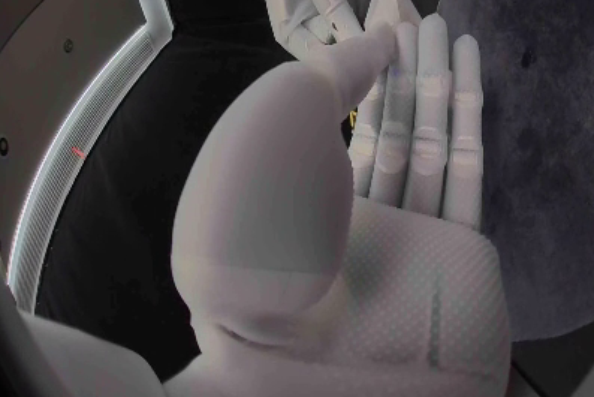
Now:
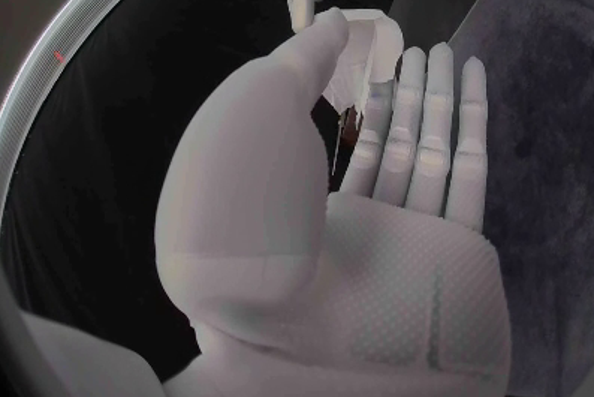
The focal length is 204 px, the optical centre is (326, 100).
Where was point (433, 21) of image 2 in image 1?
[419, 6]
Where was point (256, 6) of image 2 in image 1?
[259, 63]
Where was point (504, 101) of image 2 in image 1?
[497, 28]
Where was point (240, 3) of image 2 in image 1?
[243, 65]
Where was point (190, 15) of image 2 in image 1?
[199, 88]
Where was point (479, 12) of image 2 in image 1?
out of view
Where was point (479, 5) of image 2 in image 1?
out of view
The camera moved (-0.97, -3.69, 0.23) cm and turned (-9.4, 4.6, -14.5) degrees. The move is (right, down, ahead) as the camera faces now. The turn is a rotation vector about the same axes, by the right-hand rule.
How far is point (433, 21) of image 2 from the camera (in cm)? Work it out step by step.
Same point in image 1: (419, 6)
Lens distortion: too large to triangulate
Estimated depth ≈ 33.1 cm
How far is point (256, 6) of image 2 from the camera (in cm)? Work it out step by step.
Same point in image 1: (259, 63)
Lens distortion: too large to triangulate
Estimated depth ≈ 110.3 cm
